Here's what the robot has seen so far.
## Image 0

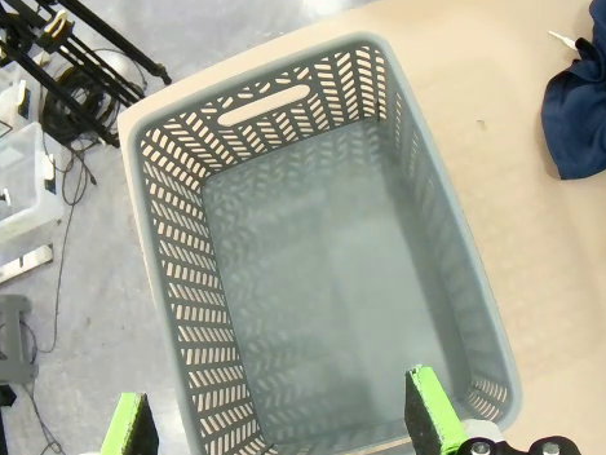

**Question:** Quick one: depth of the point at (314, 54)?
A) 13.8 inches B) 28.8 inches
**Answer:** A)

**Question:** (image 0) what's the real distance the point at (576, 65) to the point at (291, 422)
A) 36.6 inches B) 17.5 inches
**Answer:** B)

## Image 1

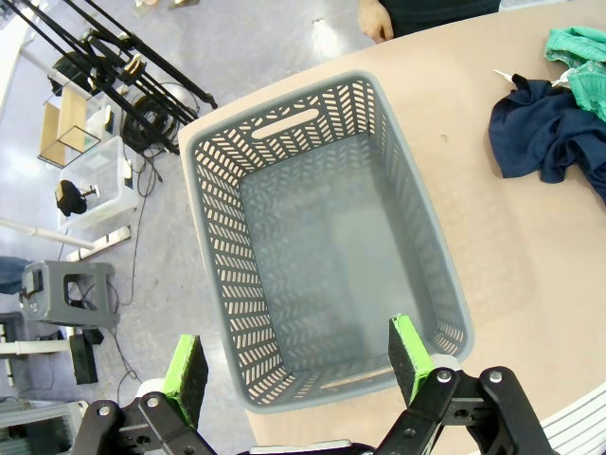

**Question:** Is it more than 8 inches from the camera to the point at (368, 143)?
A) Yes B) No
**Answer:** A)

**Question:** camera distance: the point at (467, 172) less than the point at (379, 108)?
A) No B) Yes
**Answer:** A)

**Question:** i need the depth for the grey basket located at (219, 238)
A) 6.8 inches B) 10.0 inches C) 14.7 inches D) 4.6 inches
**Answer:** C)

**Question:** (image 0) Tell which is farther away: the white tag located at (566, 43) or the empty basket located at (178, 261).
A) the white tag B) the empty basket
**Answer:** A)

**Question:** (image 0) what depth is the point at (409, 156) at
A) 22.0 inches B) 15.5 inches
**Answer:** B)

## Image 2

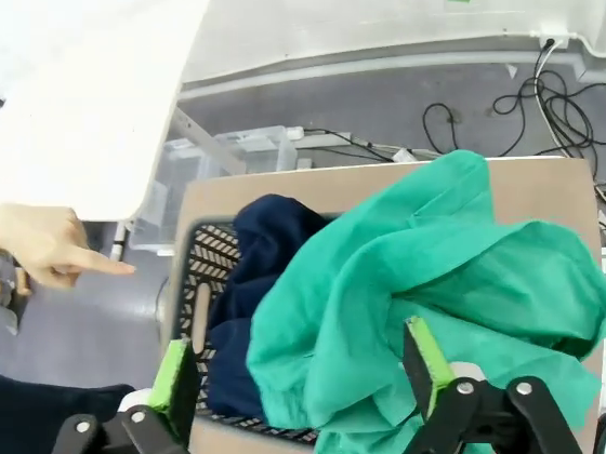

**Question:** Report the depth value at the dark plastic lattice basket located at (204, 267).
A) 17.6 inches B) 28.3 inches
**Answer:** A)

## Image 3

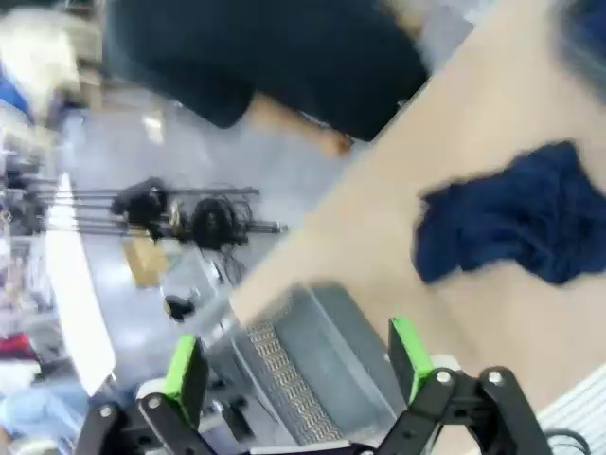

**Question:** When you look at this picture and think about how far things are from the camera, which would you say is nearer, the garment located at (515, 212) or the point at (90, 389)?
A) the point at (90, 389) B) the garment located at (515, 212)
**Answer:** B)

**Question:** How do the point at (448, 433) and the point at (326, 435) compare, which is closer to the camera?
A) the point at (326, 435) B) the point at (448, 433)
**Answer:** B)

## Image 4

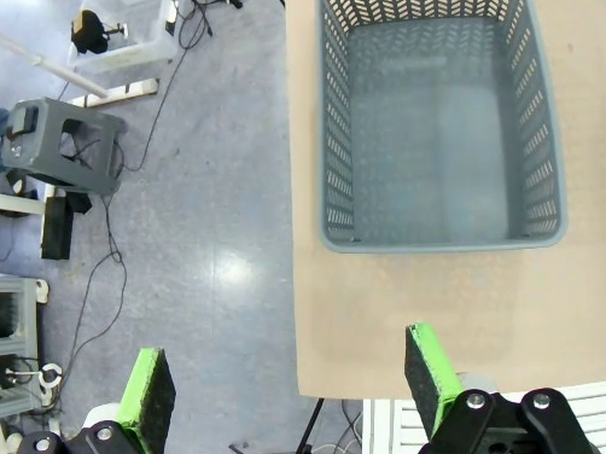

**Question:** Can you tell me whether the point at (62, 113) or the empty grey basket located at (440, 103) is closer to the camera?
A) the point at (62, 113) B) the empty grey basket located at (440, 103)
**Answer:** B)

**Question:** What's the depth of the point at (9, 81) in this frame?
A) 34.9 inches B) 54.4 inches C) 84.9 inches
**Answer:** C)

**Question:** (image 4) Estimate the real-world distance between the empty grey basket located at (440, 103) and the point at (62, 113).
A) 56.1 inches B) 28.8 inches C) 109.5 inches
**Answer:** A)

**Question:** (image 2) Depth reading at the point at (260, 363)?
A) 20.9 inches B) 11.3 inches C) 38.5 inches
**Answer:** B)

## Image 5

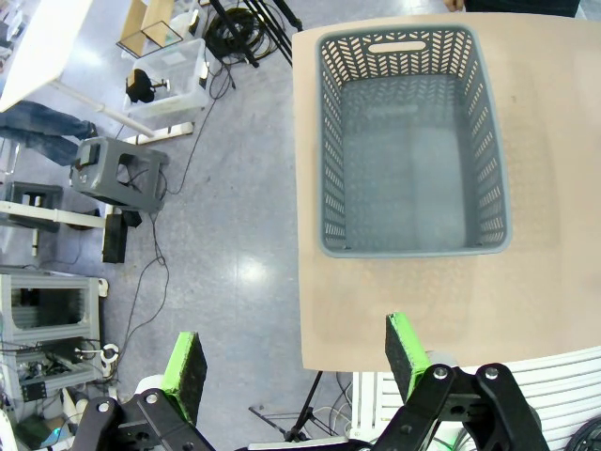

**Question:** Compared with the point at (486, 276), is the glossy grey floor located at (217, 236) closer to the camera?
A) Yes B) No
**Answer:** B)

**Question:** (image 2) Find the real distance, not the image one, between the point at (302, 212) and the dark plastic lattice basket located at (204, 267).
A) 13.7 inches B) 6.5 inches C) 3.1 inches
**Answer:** B)

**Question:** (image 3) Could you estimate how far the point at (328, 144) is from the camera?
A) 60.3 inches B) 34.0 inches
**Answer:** B)

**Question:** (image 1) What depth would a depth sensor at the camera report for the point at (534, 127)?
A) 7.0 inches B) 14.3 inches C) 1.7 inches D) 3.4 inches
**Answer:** B)

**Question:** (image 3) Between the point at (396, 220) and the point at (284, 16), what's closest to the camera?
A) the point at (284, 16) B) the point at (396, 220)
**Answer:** A)

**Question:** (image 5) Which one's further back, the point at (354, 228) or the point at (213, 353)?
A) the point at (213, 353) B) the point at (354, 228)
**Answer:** A)

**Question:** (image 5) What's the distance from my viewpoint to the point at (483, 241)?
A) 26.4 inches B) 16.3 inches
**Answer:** B)

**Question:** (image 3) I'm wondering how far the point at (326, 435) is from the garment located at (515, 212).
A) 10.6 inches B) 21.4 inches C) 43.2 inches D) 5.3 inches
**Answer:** B)

